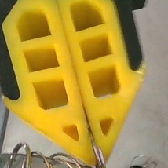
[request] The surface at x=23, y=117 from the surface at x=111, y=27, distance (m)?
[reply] about 0.042 metres
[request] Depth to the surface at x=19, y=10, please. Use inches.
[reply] about 4.1 inches
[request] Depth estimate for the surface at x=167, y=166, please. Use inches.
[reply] about 10.6 inches
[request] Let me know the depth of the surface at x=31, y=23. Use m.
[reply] about 0.108 metres
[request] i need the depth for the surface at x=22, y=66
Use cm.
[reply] about 10.3 centimetres
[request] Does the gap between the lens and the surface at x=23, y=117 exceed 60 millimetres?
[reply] yes
